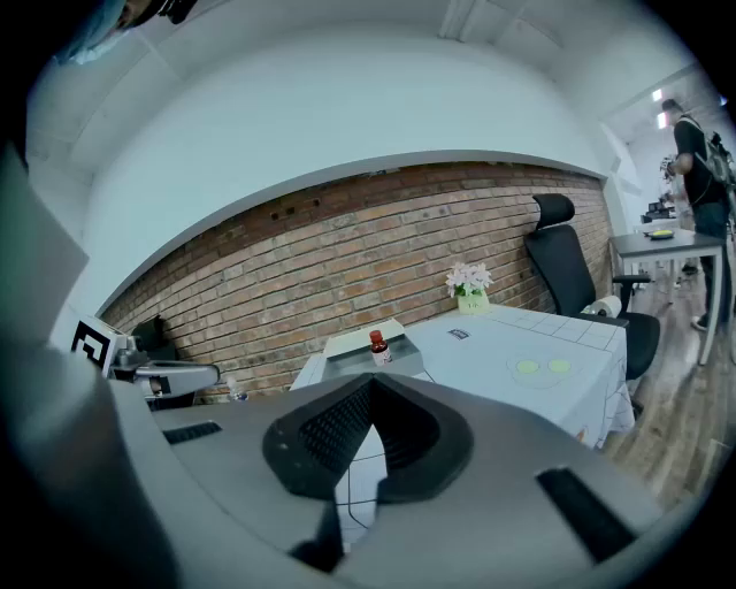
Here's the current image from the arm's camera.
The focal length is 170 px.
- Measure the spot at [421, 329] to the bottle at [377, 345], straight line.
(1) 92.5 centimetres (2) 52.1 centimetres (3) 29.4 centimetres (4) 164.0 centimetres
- (3)
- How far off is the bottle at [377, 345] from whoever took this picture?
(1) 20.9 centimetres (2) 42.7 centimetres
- (2)
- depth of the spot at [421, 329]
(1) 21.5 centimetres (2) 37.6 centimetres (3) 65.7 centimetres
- (3)
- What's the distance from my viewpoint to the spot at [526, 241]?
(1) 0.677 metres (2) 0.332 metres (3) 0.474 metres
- (1)
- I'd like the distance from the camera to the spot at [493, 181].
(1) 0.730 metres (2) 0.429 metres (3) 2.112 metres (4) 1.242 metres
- (1)
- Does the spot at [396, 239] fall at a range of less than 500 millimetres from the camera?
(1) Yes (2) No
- (2)
